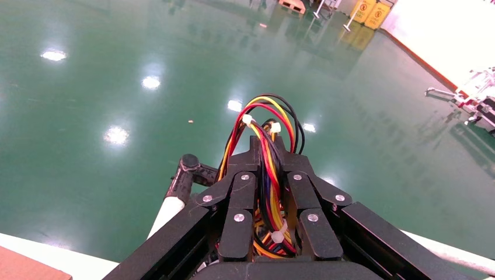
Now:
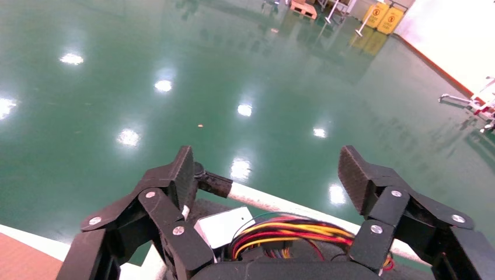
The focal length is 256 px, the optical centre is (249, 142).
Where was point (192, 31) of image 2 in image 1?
[179, 25]
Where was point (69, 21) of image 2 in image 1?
[50, 15]
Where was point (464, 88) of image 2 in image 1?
[449, 82]
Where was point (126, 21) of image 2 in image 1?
[110, 15]
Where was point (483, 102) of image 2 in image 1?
[467, 96]
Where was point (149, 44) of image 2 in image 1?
[135, 39]
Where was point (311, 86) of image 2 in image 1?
[301, 81]
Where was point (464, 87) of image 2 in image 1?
[449, 81]
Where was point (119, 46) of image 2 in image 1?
[104, 41]
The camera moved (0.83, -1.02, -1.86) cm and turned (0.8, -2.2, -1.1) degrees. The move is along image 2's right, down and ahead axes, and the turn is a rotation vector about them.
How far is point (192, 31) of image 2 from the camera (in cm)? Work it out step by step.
Match in image 1: (179, 25)
Lens distortion: small
With the camera's turn undone = (179, 25) rotated by (-0.8, 2.2, 1.1) degrees = (192, 29)
Shift in y = 29 - 31 = -2 px, too small to triangulate
Estimated depth ≈ 310.7 cm
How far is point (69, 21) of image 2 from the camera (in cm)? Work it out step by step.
Match in image 1: (50, 15)
Lens distortion: small
With the camera's turn undone = (50, 15) rotated by (-0.8, 2.2, 1.1) degrees = (69, 19)
Shift in y = 19 - 21 = -2 px, too small to triangulate
Estimated depth ≈ 227.2 cm
